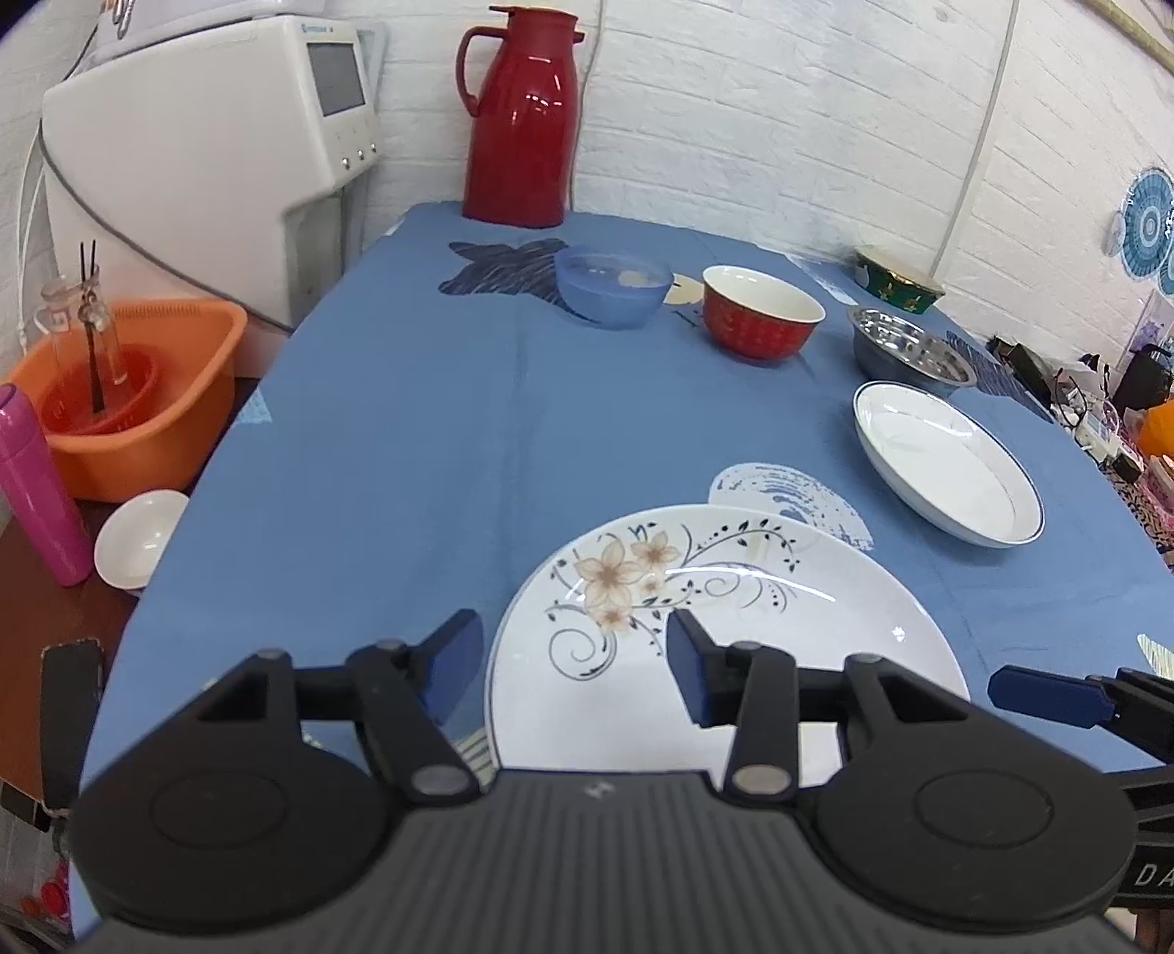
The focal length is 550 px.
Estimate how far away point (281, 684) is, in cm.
7.7
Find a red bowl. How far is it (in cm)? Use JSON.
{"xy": [756, 316], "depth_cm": 39.8}
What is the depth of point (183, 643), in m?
0.174
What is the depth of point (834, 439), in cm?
38.2
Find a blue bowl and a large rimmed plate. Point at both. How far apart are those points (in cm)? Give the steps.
Blue bowl: pixel (613, 289), depth ≈ 40.7 cm
Large rimmed plate: pixel (939, 459), depth ≈ 38.0 cm
Difference across the image ≈ 29.1 cm
Depth difference = 40.7 - 38.0 = 2.7 cm
Straight-line distance = sqrt(difference across the image^2 + depth difference^2) = sqrt(29.1^2 + 2.7^2) = 29.2 cm
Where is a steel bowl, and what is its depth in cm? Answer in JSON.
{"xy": [890, 356], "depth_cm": 42.6}
